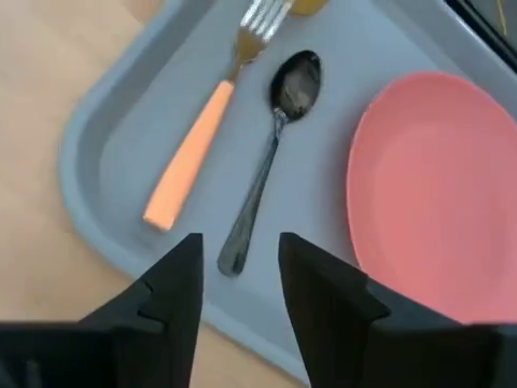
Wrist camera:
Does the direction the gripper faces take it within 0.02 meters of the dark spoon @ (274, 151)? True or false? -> false
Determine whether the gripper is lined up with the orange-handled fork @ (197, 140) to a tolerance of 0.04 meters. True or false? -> true
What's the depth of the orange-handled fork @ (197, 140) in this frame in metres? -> around 0.226 meters
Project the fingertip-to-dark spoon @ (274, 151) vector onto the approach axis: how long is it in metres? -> around 0.151 meters
